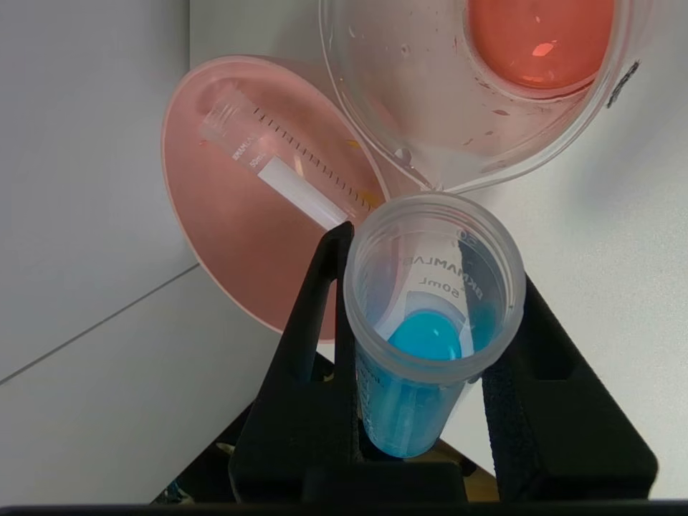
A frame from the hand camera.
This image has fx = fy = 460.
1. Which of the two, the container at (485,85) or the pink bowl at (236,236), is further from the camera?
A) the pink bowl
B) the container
A)
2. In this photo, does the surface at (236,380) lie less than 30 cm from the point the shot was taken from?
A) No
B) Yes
A)
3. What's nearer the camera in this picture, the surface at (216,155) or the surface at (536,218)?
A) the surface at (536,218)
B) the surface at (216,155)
A)
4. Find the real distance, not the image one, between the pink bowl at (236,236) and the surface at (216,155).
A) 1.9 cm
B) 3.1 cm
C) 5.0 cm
C)
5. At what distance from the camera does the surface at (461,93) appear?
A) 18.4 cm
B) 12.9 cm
A)
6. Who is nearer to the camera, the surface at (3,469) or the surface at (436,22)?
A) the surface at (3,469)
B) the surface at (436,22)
B)
